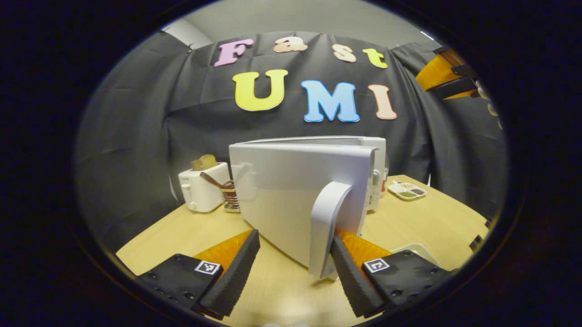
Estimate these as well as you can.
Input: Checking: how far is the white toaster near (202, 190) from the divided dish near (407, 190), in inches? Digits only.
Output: 34.3
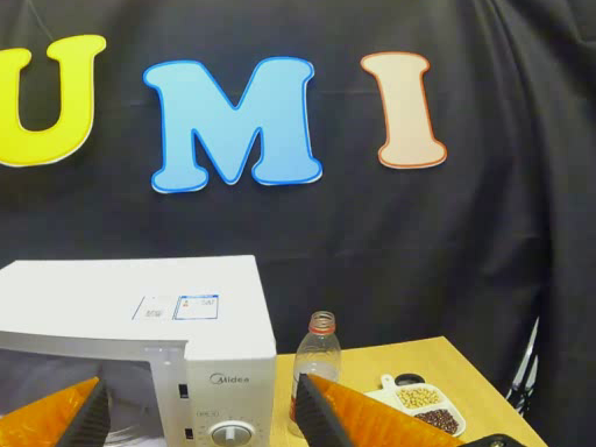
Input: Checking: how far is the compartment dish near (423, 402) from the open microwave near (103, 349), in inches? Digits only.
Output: 18.8
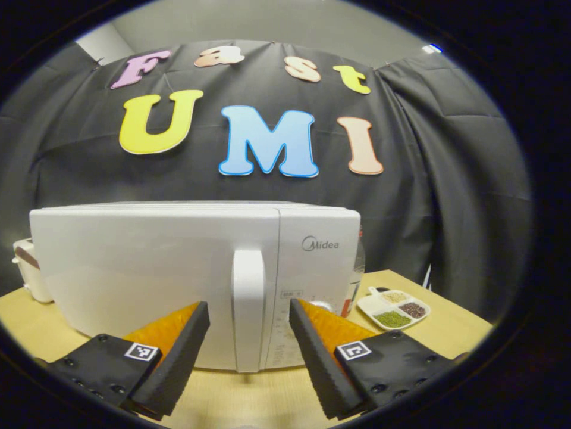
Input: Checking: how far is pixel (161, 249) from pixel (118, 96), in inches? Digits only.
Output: 38.1
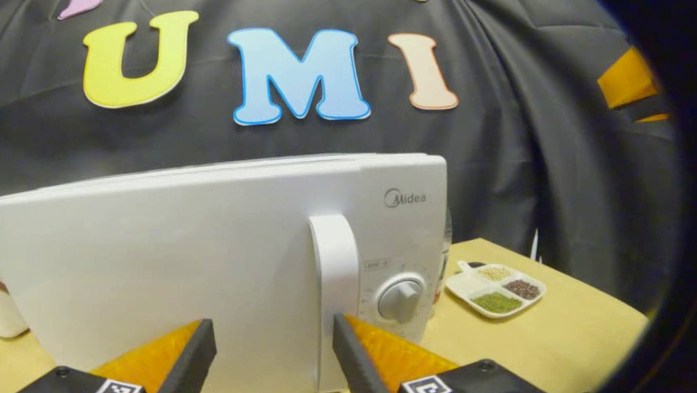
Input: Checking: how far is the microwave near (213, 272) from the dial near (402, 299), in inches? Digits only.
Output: 5.7
